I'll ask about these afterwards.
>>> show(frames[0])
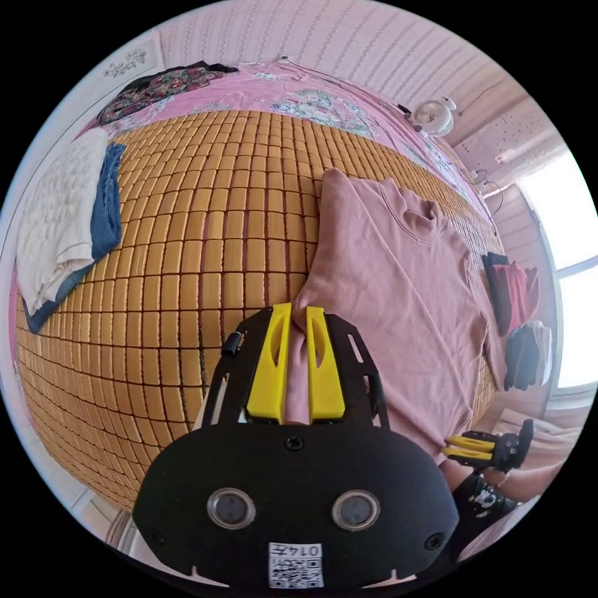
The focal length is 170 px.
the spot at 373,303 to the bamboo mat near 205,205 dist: 24 cm
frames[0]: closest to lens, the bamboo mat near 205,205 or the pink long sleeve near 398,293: The bamboo mat
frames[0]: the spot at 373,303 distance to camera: 20 cm
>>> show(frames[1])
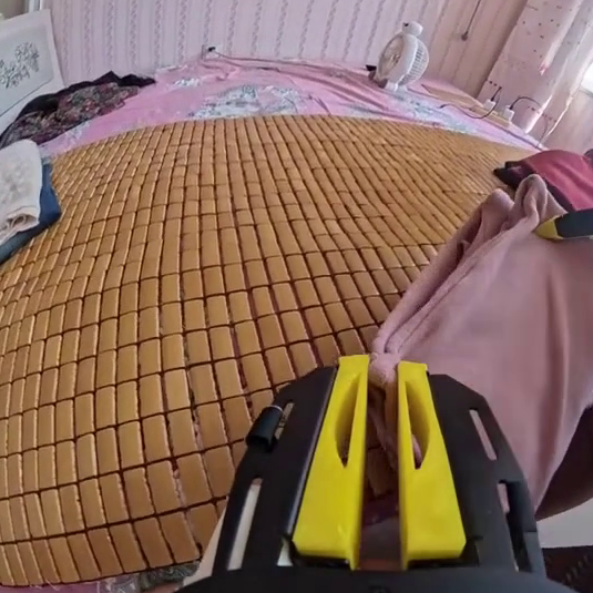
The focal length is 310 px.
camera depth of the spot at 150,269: 35 cm
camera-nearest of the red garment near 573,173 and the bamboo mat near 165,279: The bamboo mat
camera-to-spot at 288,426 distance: 9 cm
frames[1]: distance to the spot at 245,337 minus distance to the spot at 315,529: 23 cm
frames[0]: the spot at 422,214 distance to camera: 27 cm
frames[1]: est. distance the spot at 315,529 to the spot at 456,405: 6 cm
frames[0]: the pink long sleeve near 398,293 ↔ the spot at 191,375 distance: 27 cm
